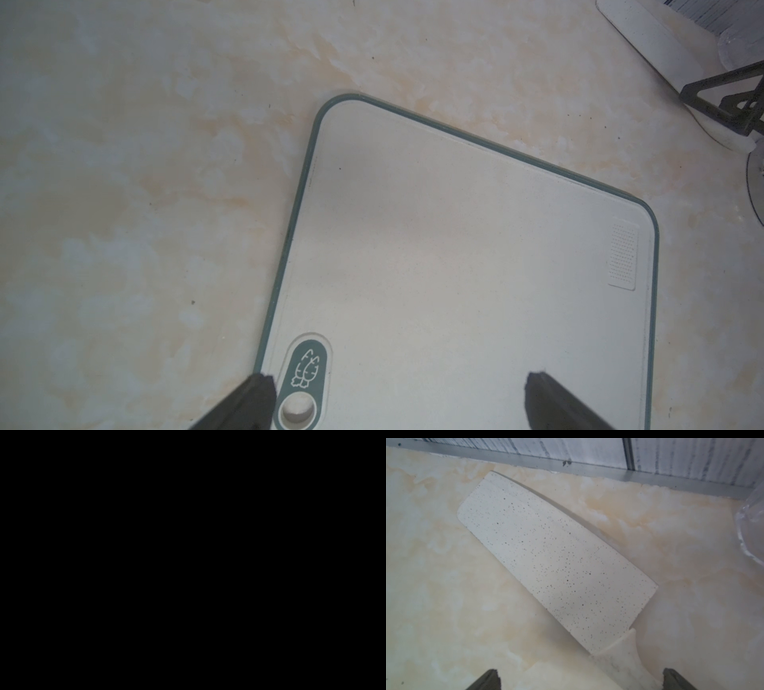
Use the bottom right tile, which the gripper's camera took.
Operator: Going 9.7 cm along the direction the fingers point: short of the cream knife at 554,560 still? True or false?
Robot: false
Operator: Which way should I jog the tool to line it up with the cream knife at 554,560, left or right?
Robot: left
